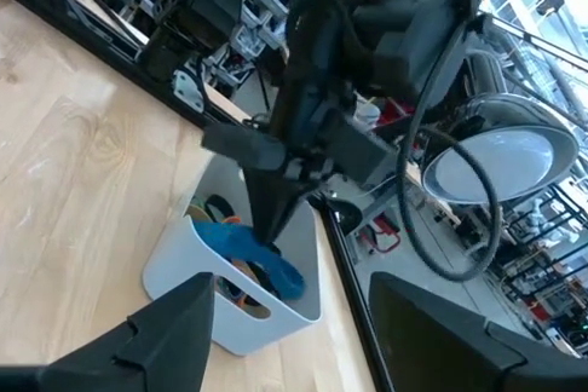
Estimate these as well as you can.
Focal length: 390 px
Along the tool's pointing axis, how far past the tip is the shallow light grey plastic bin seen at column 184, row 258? roughly 16.3cm
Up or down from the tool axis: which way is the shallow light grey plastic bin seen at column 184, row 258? down
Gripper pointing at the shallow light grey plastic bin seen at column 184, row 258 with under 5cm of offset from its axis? no
